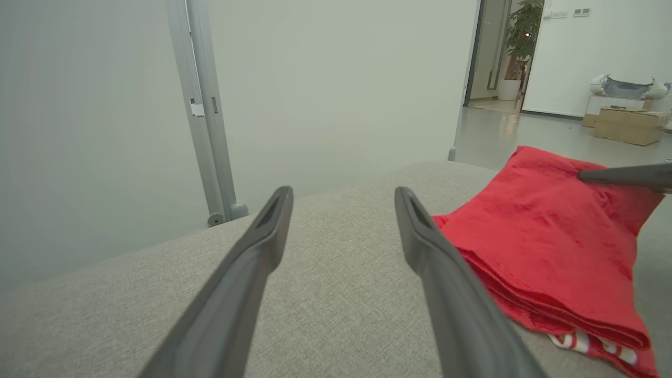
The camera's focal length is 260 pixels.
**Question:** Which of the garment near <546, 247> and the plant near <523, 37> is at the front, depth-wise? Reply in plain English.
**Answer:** Comparing the garment near <546, 247> with the plant near <523, 37>, the nearer to the camera is the garment.

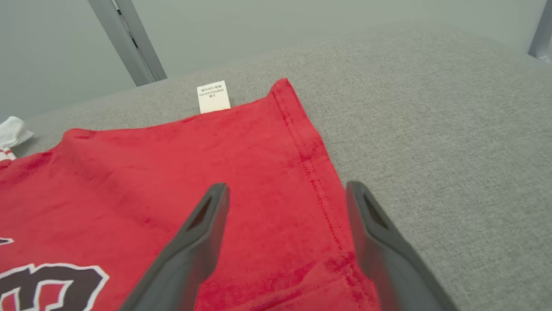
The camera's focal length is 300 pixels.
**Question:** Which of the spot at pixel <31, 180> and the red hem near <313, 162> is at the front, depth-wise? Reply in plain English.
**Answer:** Comparing the spot at pixel <31, 180> with the red hem near <313, 162>, the nearer to the camera is the red hem near <313, 162>.

